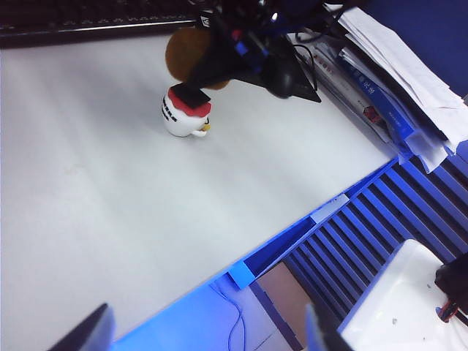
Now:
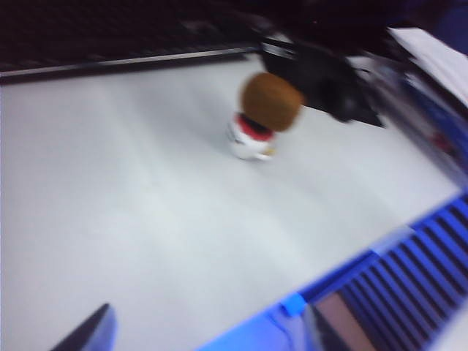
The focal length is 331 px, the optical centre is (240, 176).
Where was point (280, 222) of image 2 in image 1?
[218, 199]
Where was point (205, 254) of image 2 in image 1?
[140, 236]
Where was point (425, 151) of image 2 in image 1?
[357, 124]
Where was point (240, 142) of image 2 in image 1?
[176, 119]
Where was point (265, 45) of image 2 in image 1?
[202, 19]
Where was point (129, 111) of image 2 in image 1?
[52, 88]
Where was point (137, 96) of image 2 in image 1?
[60, 72]
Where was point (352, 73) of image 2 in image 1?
[292, 50]
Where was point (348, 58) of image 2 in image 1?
[289, 35]
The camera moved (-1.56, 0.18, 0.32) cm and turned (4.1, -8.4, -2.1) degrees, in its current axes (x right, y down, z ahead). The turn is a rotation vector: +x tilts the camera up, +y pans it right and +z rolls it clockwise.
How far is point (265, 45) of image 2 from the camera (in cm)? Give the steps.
Same point in image 1: (202, 19)
Lens distortion: small
Without the rotation = (202, 19) rotated by (-4.1, 8.4, 2.1) degrees = (256, 47)
Disparity in x = 256 − 265 = -9 px, too small to triangulate
Estimated depth ≈ 67.2 cm
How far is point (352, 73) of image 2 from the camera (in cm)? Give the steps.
Same point in image 1: (292, 50)
Lens distortion: small
Without the rotation = (292, 50) rotated by (-4.1, 8.4, 2.1) degrees = (346, 75)
Disparity in x = 346 − 352 = -6 px, too small to triangulate
Estimated depth ≈ 77.8 cm
